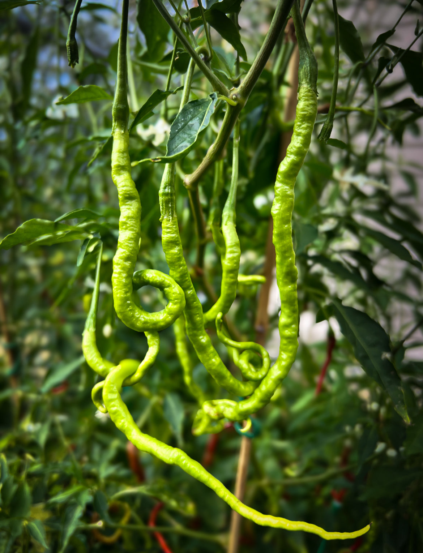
I need to know: is the sunlit leaf at [85, 95] nearer the camera than the spot at pixel [186, 112] is? Return a boolean. False
Estimate how far from the lens the green chili pepper at [193, 465] is. No need to be exact. 29 cm.
Distance of the green leaf at [371, 351] from the lens? No need to be exact. 35 cm.
Where along the depth axis is the red chili pepper at [326, 362], counting from the camera? No need to be exact. 50 cm.
Depth order question: does the spot at pixel [16, 241] come after the spot at pixel [301, 140] going away from the camera? Return a boolean. True
